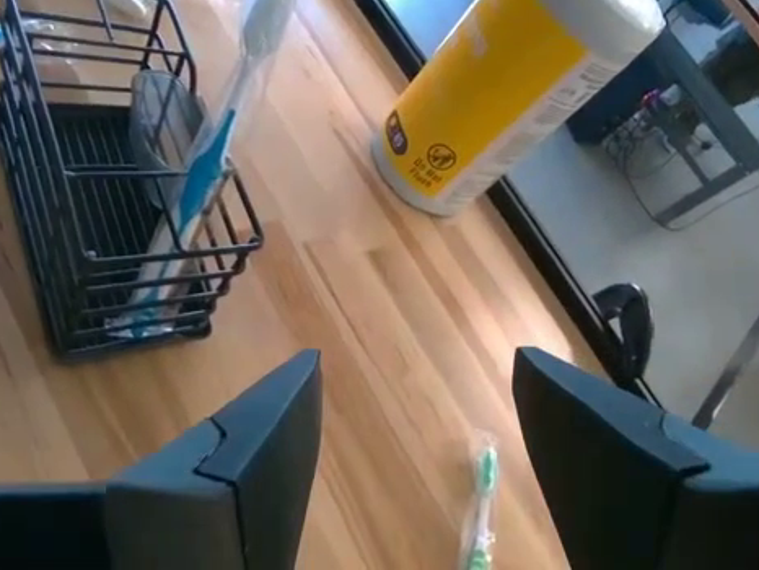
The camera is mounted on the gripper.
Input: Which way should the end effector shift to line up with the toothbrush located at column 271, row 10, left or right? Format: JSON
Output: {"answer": "left"}
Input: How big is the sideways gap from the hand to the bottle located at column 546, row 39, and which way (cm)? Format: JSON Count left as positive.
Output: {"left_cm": -9.4}
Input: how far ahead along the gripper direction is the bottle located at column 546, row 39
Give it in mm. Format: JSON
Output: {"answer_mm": 262}
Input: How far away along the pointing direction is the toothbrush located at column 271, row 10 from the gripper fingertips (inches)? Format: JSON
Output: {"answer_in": 4.4}
